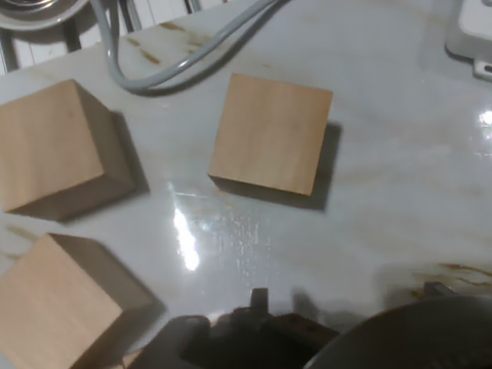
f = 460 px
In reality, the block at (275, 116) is 6 centimeters wide.
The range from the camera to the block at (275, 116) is 25 centimeters.
